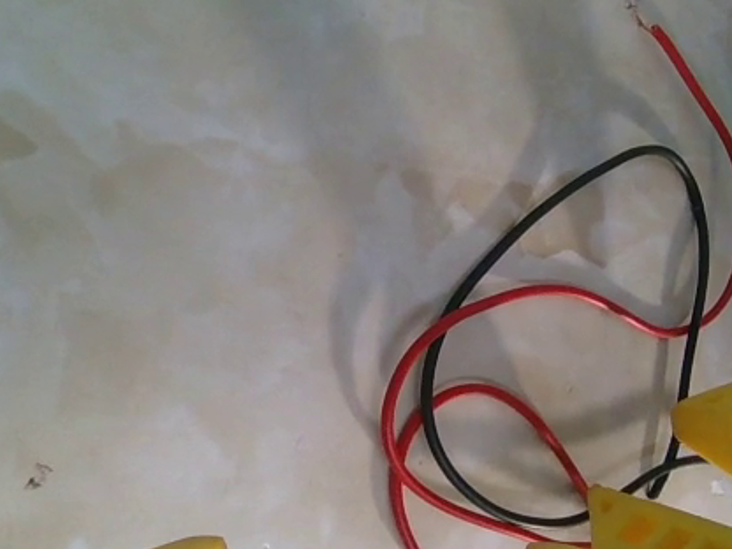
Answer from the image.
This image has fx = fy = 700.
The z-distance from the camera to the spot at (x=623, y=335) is 22.4 centimetres.
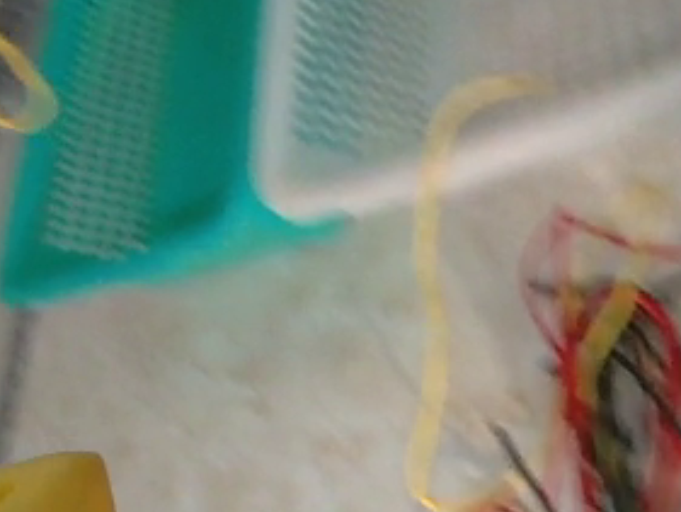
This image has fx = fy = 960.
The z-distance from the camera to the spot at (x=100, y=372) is 73.5 centimetres.
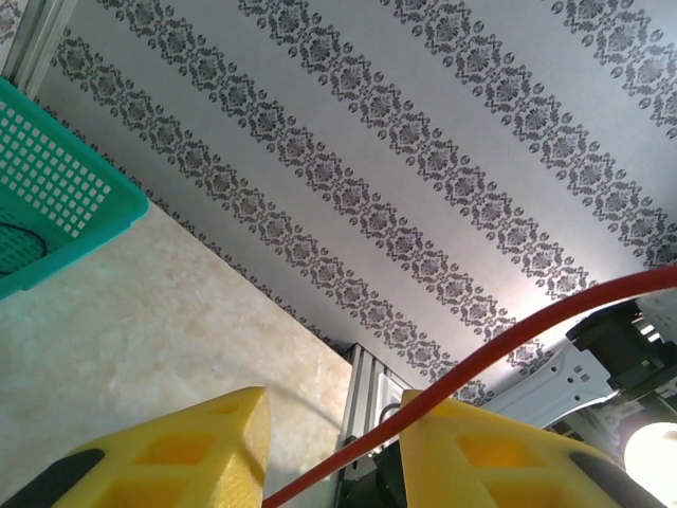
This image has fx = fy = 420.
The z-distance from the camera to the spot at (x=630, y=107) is 56.7 centimetres.
